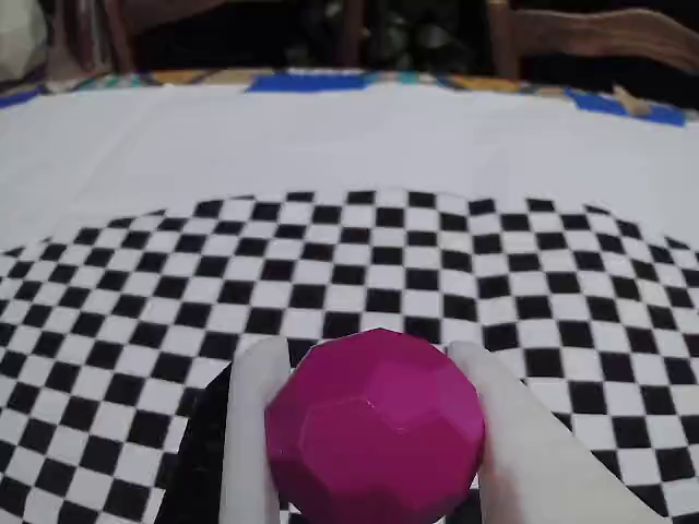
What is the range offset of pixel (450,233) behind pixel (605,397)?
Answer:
0.107 m
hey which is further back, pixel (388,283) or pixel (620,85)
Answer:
Pixel (620,85)
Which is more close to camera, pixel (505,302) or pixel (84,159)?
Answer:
Pixel (505,302)
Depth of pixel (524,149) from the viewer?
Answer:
0.470 m
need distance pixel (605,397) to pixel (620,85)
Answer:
0.486 m
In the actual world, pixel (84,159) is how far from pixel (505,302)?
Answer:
0.368 m
